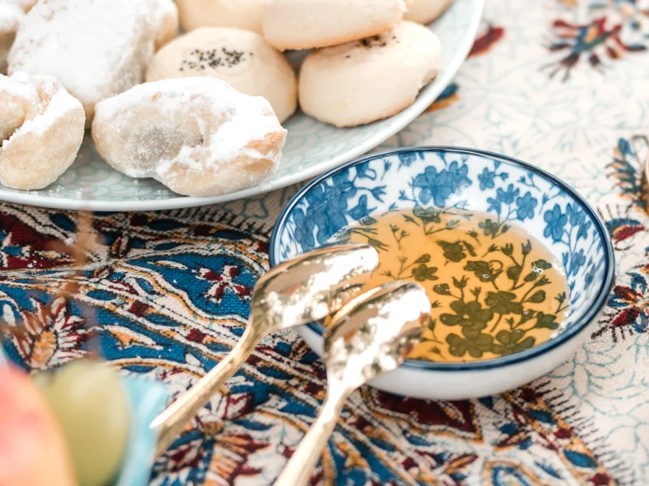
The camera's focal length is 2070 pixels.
Depth of the gold spoon at column 345, row 371 from the viewer? Roughly is fine. 26 inches
Now find how far the gold spoon at column 345, row 371 is from the white ceramic plate at column 90, row 175. Roughly is fine. 6 inches
Based on this photo, what's the distance between the spot at column 80, row 66 and the blue and white floral bowl at column 469, row 194? Roughly is fine. 6 inches
